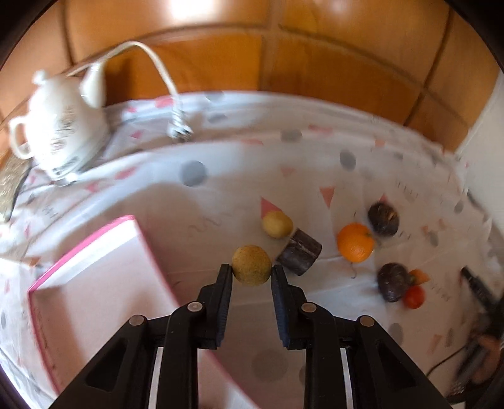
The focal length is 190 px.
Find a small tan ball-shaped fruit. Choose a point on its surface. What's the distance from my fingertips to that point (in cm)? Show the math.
Where the fingertips would meet: pixel (250, 269), depth ~ 13.1 cm
Small tan ball-shaped fruit: pixel (251, 263), depth ~ 11.6 cm
Ahead = object depth - fingertip depth = 11.6 - 13.1 = -1.5 cm
Right of the fingertips ~ 0.1 cm
Down from the fingertips ~ -0.8 cm
Distance = sqrt(ahead**2 + right**2 + down**2) = sqrt((-1.5)**2 + 0.1**2 + (-0.8)**2) = 1.7 cm
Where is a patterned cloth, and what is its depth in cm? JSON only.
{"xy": [317, 161], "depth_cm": 24.7}
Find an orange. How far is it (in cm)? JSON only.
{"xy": [356, 243], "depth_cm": 16.4}
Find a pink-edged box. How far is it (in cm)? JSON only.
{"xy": [111, 278], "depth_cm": 14.5}
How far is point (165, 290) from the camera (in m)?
0.125
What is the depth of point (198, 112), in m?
0.288
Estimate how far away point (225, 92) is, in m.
0.282
